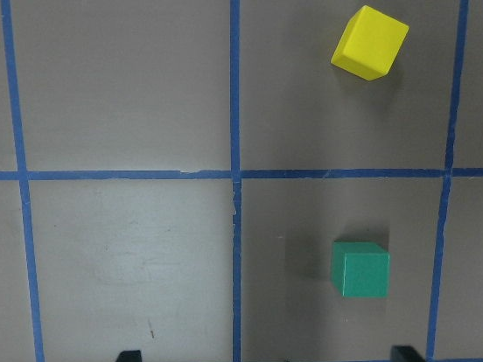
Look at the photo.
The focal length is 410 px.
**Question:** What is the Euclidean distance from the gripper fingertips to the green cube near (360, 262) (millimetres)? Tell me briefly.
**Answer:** Approximately 295 mm.

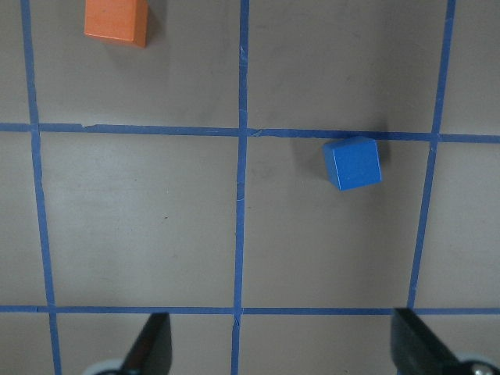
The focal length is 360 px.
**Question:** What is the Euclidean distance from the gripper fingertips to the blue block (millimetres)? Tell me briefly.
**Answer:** Approximately 272 mm.

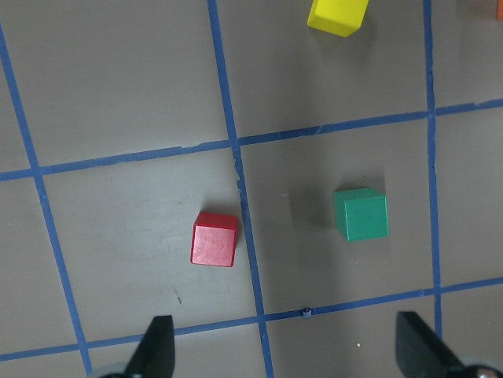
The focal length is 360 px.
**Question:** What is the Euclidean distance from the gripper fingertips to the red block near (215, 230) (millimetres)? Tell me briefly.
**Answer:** Approximately 255 mm.

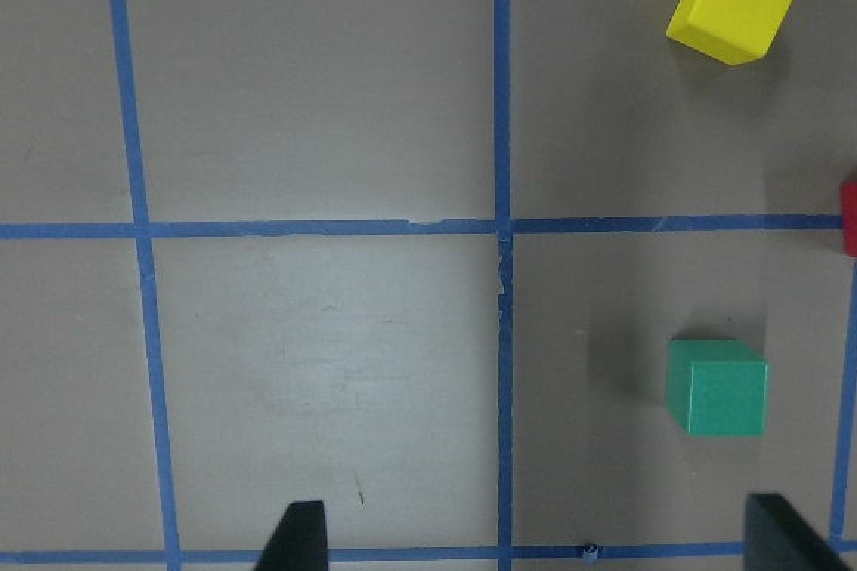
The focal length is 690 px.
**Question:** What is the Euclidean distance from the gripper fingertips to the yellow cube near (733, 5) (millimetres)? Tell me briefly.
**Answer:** Approximately 326 mm.

